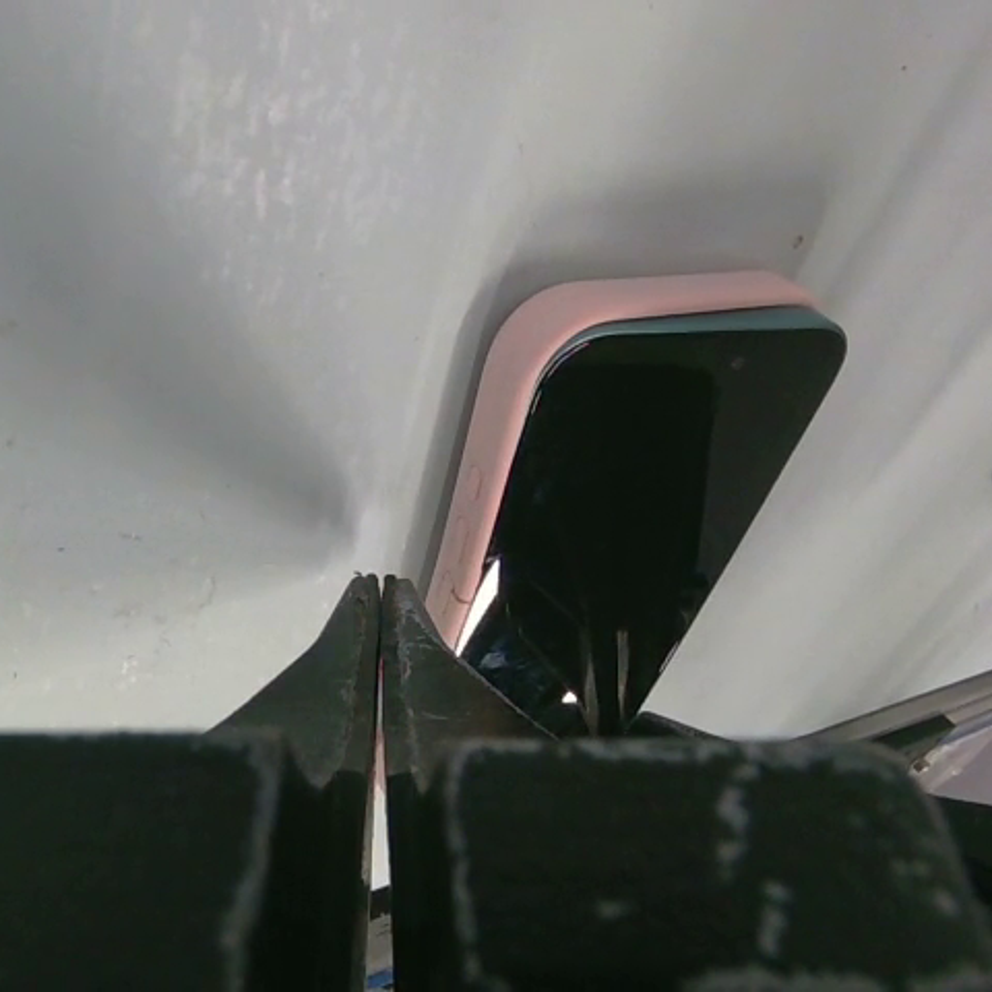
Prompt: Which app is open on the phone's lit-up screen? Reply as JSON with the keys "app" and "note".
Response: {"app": null, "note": "The phone's screen is dark, with only reflections on it, so no app is showing."}

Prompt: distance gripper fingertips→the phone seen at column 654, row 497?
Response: 6.0cm.

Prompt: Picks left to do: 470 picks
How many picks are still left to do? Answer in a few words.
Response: 470 picks

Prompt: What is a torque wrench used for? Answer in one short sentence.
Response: It is used to tighten a bolt or nut to a set torque.

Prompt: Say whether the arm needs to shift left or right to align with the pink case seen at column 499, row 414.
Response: Right.

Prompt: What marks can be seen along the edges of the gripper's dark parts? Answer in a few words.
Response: Pale scuffs and worn patches

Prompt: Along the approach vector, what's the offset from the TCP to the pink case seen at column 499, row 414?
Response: 1.0cm.

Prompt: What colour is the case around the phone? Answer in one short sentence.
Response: The phone's case is pink.

